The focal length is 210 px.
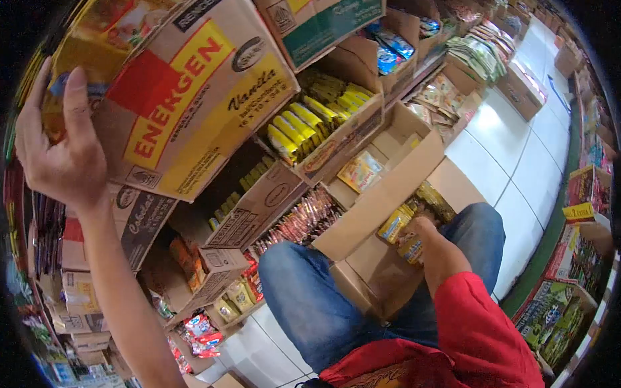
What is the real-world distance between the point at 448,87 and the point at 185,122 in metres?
0.951

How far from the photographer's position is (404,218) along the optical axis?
1.955 feet

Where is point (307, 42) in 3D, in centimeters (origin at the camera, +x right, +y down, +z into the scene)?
(-0.4, -20.0, 21.8)

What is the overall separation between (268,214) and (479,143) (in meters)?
0.891

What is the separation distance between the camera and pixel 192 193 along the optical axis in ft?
0.808

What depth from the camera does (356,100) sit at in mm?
498

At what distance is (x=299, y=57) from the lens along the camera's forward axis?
228 mm

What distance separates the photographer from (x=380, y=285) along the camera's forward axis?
0.614 metres

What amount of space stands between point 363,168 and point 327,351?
577mm

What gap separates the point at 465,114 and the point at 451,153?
0.168 m

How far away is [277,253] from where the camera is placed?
1.607 feet

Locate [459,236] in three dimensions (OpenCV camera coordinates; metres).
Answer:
(0.331, 0.090, 0.361)

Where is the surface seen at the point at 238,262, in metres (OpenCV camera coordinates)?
(-0.209, 0.195, 0.547)

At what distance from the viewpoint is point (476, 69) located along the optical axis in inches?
18.79

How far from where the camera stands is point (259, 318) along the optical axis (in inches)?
28.85

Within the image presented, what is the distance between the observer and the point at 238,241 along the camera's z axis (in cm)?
57.1
